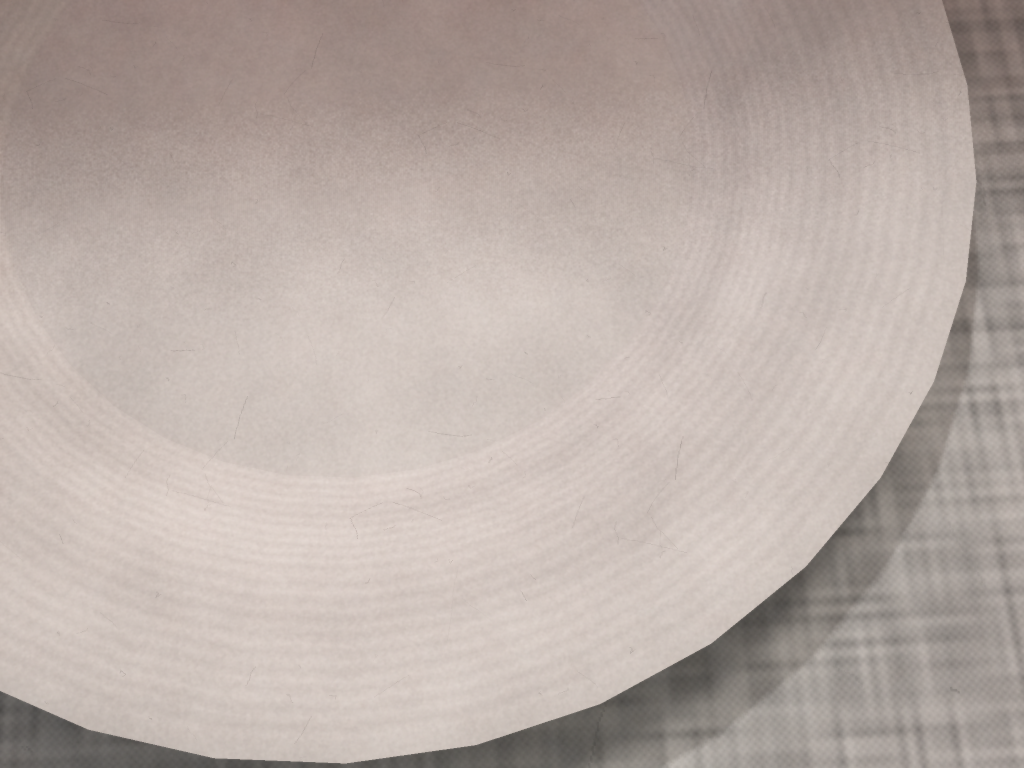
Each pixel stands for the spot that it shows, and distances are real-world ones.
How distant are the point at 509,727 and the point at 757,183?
0.105 metres

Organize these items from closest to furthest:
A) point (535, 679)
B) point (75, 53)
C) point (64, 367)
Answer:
point (535, 679)
point (64, 367)
point (75, 53)

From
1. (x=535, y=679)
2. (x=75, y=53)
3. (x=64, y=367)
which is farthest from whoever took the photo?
(x=75, y=53)

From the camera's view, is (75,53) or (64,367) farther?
(75,53)

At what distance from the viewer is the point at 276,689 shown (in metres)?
0.199

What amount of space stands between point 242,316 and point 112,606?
0.055m

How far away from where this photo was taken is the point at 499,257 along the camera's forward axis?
0.236 m

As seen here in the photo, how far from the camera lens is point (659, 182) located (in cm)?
24.2

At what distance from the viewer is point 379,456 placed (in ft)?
0.732

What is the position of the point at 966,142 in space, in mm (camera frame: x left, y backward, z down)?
(-79, -230, -42)

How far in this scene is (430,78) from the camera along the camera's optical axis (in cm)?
24.9

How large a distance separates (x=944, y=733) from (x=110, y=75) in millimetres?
187

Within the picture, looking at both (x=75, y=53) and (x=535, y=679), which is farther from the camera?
(x=75, y=53)

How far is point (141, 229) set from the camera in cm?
23.8

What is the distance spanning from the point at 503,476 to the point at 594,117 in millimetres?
72

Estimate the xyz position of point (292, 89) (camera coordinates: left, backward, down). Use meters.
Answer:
(0.041, -0.248, -0.055)

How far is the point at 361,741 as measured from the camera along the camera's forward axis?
19.5 cm

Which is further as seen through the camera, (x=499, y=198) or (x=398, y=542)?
(x=499, y=198)

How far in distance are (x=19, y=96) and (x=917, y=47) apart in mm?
164

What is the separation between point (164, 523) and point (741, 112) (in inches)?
4.91

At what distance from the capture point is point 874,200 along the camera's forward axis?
230 mm

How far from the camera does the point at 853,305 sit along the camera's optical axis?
223mm

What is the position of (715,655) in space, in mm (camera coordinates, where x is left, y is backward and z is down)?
(-33, -216, 44)
